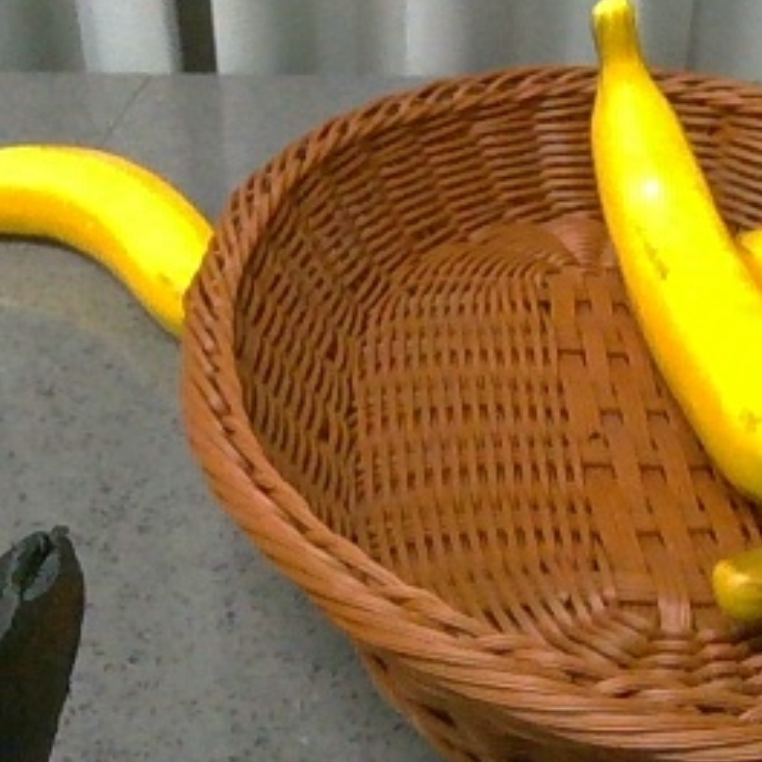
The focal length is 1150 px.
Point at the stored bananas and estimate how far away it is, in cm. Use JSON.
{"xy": [688, 266], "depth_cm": 35.8}
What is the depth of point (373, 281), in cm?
41.1
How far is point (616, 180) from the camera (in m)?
0.387
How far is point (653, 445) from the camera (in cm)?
34.5
